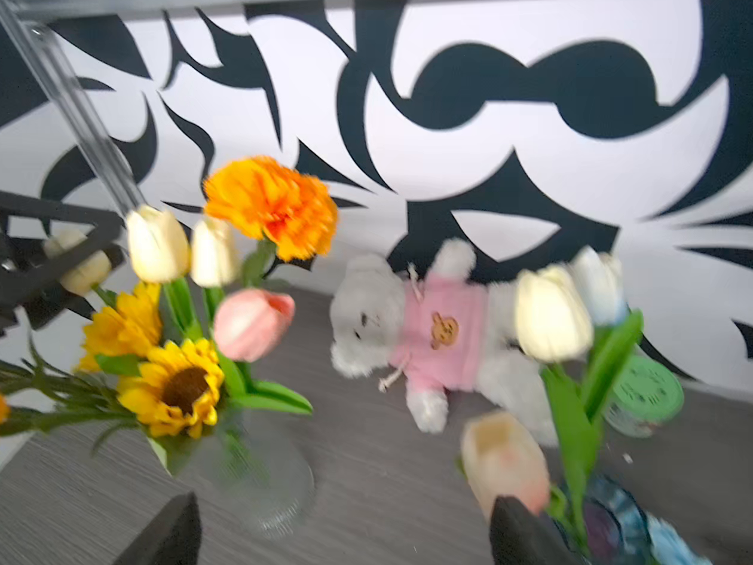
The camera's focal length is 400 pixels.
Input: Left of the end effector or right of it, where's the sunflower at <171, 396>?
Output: left
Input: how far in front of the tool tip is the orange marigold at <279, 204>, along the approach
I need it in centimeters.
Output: Close to 15.6 centimeters.
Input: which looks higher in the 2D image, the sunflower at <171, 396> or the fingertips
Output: The sunflower at <171, 396> is higher in the 2D image.
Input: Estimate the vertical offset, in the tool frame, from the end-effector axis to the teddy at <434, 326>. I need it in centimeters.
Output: In gripper coordinates, the vertical correction needed to align with the teddy at <434, 326> is 16.1 centimeters down.
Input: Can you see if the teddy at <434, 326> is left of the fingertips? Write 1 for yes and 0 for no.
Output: 0
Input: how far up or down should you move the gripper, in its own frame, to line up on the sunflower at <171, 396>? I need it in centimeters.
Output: The gripper's vertical error to the sunflower at <171, 396>, expressed in its own frame, is 9.1 centimeters down.
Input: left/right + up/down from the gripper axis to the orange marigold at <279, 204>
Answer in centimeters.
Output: It's 4.9 centimeters to the left and 2.6 centimeters up in the gripper's frame.
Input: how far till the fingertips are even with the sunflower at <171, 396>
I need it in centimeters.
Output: Around 14.3 centimeters to go.
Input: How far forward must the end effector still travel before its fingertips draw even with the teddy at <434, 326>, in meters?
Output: About 0.339 meters, forward only.
